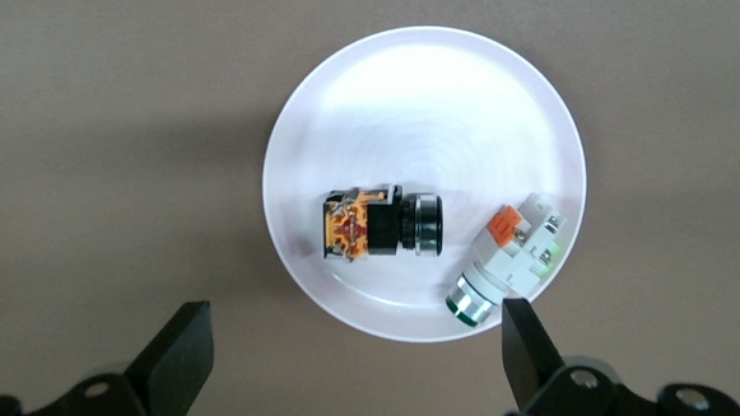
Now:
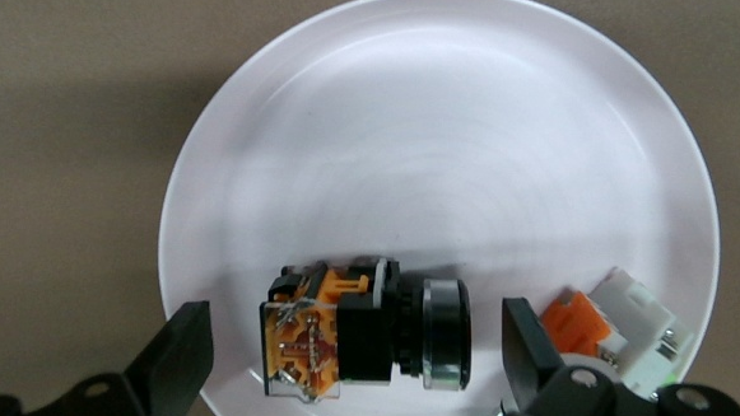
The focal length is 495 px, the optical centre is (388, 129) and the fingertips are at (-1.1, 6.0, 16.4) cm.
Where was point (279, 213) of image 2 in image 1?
[331, 157]
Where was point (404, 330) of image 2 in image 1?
[405, 219]
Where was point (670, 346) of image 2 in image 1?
[553, 226]
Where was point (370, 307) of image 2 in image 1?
[386, 203]
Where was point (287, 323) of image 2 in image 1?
[337, 215]
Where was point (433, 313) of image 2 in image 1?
[421, 212]
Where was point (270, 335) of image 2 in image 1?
[328, 221]
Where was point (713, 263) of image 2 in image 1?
[583, 185]
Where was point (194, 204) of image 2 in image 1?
[283, 150]
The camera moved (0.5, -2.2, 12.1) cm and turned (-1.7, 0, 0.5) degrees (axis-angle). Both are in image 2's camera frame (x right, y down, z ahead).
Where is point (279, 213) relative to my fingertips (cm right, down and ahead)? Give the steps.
Match in image 1: (331, 157)
Lens distortion: small
With the camera's turn undone = (331, 157) rotated by (1.7, 0, -0.5) degrees = (331, 143)
Disparity in y = 143 - 213 = -70 px
Pixels from centre = 143 - 129 = 14 px
Depth = (focal length * move down - pixels from centre * move ahead) / disparity = (495 * (-2.2) - 14 * 12.1) / (-70) = (-1089 - 169.4) / (-70) = -1258.4 / (-70) = 18.0 cm
Right of the camera = (x - centre x) * depth / focal length = (279 - 388) * 18.0 / 495 = -4.0 cm
Down from the camera = (y - centre y) * depth / focal length = (213 - 129) * 18.0 / 495 = 3.1 cm
Offset = (right, down, depth) - fingertips = (-4.0, 3.1, 18.0) - (-1.1, 6.0, 16.4) = (-2.9, -2.9, 1.6) cm
If I closed now, would that point be between the fingertips? no
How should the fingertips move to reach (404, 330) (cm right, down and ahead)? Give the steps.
Match in image 1: (405, 219)
Lens distortion: small
With the camera's turn undone = (405, 219) rotated by (1.7, 0, -0.5) degrees = (406, 204)
Disparity in y = 204 - 330 = -126 px
Pixels from centre = 204 - 129 = 75 px
Depth = (focal length * move down - pixels from centre * move ahead) / disparity = (495 * (-2.2) - 75 * 12.1) / (-126) = (-1089 - 907.5) / (-126) = -1996.5 / (-126) = 15.8 cm
Right of the camera = (x - centre x) * depth / focal length = (404 - 388) * 15.8 / 495 = 0.5 cm
Down from the camera = (y - centre y) * depth / focal length = (330 - 129) * 15.8 / 495 = 6.4 cm
Offset = (right, down, depth) - fingertips = (0.5, 6.4, 15.8) - (-1.1, 6.0, 16.4) = (1.6, 0.4, -0.6) cm
If I closed now, would that point be between the fingertips? yes
